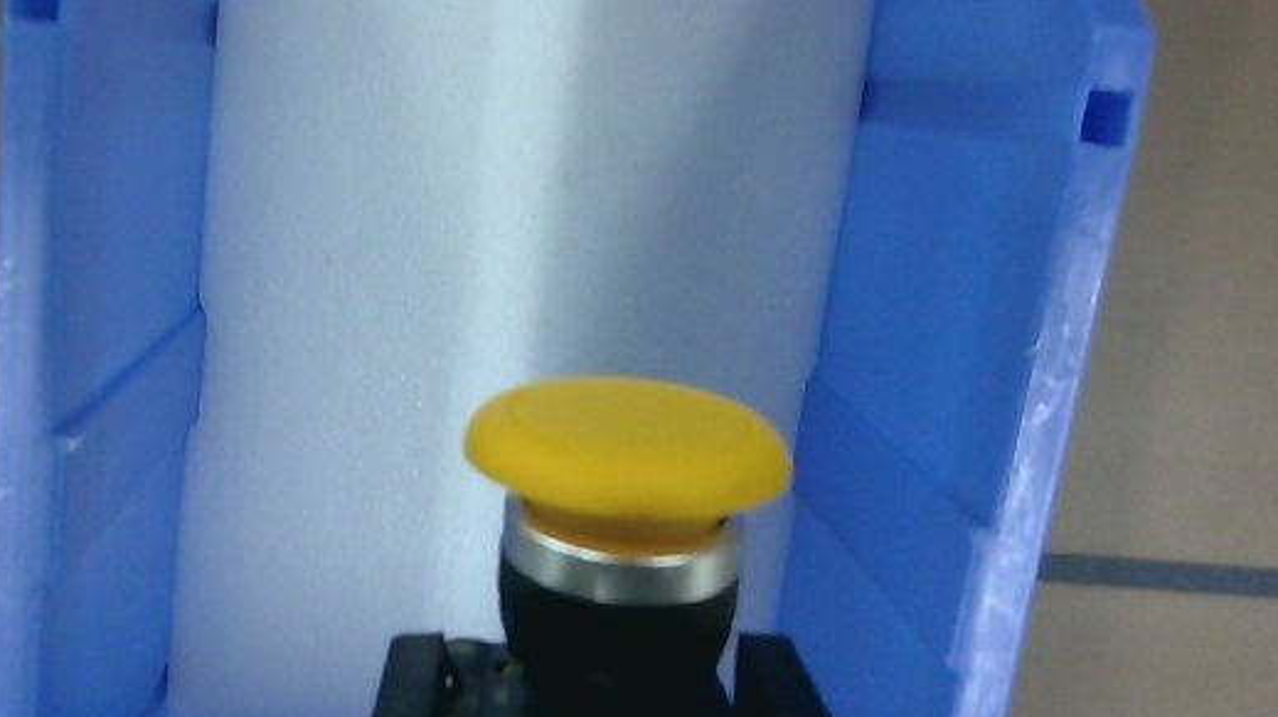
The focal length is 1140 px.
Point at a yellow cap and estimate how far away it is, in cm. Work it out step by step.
Pixel: (624, 464)
Edges: (474, 463), (789, 463)
Span in pixels = 789 - 474 = 315 px
Actual span ≈ 4.2 cm
Distance = focal length × actual span / span in pixels = 1140 × 4.2 / 315 = 15.2 cm
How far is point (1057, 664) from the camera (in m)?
0.379
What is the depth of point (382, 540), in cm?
32.6
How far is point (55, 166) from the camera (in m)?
0.200
